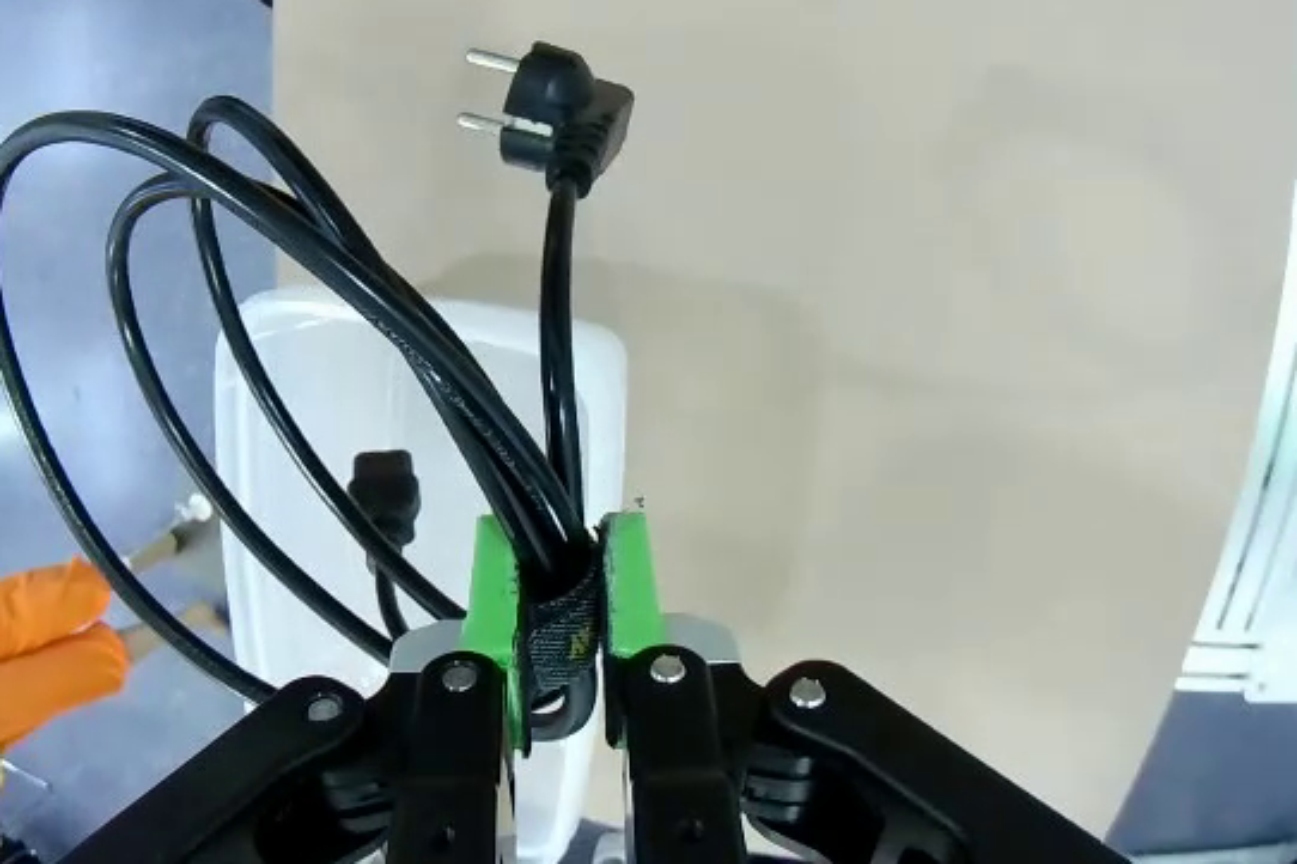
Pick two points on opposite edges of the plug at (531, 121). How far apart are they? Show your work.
Real size ≈ 3.3 cm
Edge pixels: (508, 161), (572, 51)
Size in pixels = √((572 - 508)² + (161 - 51)²) = 127 px
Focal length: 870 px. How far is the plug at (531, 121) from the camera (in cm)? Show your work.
Depth = focal length × real size / size in pixels = 870 × 3.3 / 127 = 22.6 cm
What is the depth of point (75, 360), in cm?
184.5
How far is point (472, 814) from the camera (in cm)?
8.1
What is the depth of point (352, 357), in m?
0.49
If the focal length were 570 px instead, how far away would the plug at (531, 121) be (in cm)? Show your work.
Depth = focal length × real size / size in pixels = 570 × 3.3 / 127 = 14.8 cm
